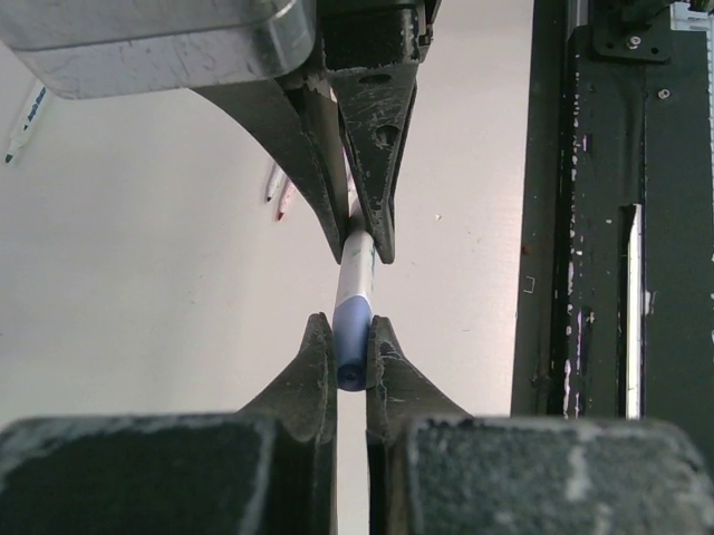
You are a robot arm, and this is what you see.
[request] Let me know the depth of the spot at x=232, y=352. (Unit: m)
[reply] Close to 0.379 m.
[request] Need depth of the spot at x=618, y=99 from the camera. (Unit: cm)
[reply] Its depth is about 41.8 cm.
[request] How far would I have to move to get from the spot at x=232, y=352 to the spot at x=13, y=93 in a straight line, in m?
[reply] Roughly 0.306 m.
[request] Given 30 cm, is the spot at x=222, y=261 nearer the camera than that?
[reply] no
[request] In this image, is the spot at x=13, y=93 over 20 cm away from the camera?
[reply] yes
